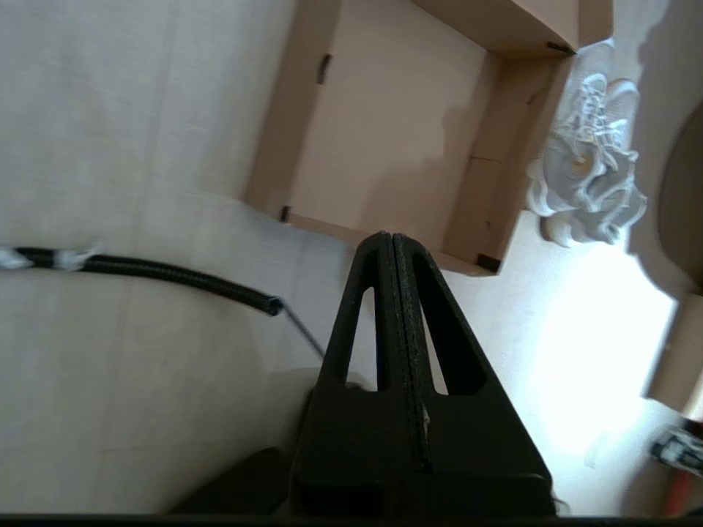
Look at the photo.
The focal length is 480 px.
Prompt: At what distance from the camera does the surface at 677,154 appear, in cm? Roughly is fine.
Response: 100 cm

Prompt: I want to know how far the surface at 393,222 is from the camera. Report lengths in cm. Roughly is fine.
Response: 70 cm

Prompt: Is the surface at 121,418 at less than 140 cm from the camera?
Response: yes

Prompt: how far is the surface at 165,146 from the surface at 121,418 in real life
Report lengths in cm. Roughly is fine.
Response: 34 cm

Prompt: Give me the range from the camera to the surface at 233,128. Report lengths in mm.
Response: 570 mm

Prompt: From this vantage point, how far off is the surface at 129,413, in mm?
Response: 591 mm

